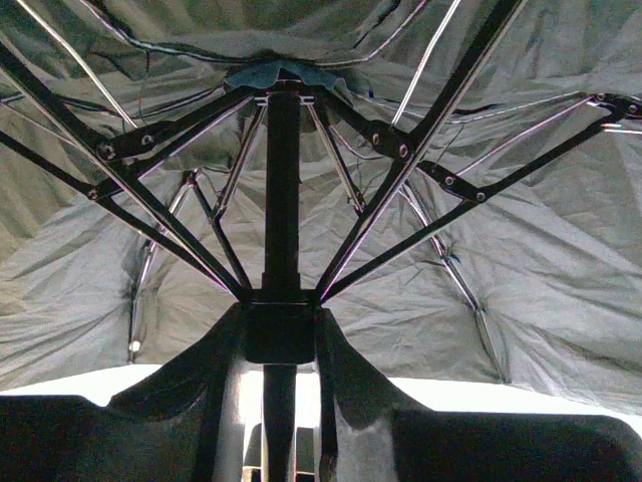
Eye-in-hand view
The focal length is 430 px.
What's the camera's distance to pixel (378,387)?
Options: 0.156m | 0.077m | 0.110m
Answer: 0.077m
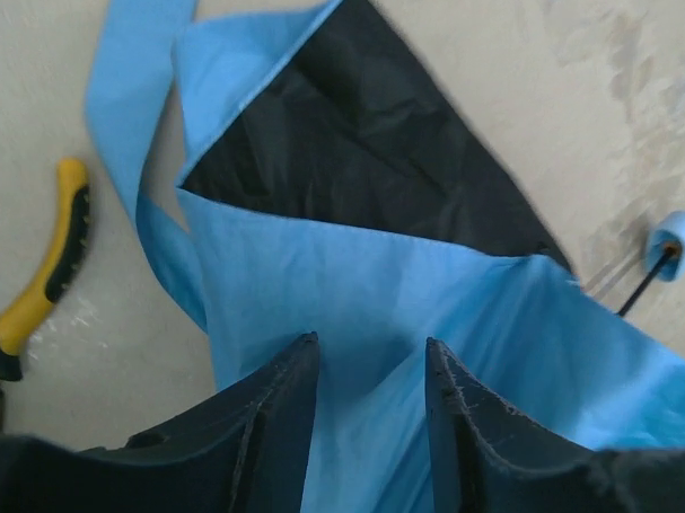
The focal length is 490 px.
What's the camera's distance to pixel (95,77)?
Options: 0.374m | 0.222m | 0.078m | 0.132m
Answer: 0.222m
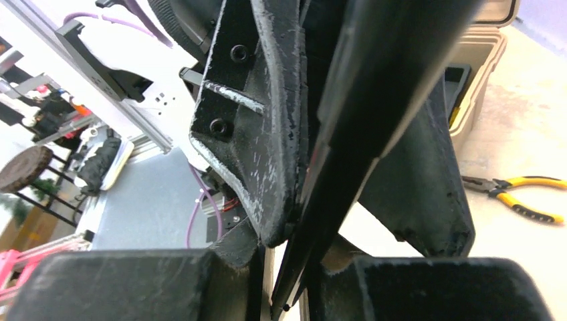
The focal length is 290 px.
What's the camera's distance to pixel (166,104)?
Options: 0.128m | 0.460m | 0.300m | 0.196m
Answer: 0.460m
